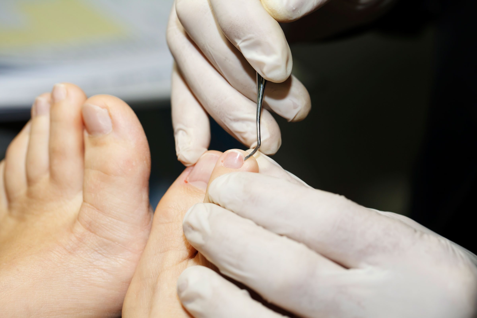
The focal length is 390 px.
Operator: Where along the depth axis is the metal nail tool, counting from the camera? Tell me briefly.
Robot: The metal nail tool is at a depth of 0.166 metres.
